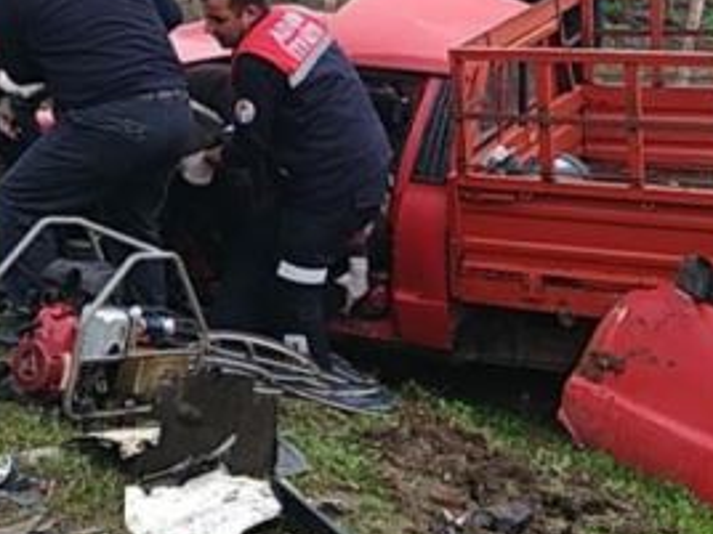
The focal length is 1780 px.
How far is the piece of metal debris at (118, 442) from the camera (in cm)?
494.1
